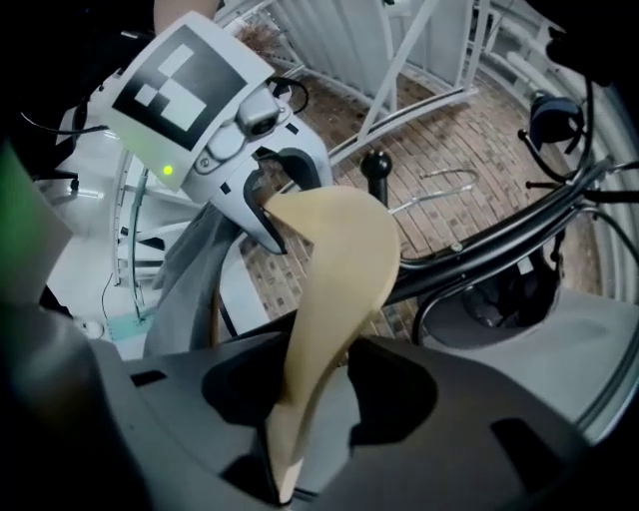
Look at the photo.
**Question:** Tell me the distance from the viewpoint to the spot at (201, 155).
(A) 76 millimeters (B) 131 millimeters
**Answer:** A

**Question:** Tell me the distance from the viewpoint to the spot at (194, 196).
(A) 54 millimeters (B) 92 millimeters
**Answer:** B

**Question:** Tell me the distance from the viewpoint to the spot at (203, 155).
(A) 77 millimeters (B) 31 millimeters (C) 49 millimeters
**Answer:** A

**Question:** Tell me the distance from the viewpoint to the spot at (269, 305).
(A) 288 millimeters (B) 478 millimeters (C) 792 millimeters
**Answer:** C

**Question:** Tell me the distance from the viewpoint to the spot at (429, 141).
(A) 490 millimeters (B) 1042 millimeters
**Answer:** A

